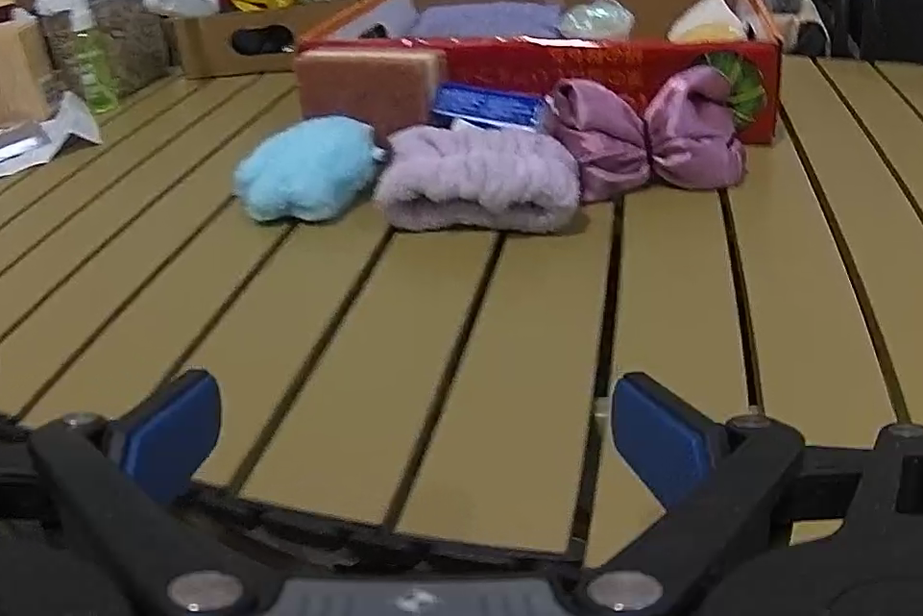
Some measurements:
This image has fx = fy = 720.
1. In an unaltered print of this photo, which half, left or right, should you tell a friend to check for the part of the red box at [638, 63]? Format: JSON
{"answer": "right"}
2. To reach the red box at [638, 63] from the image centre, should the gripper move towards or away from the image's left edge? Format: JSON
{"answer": "away from"}
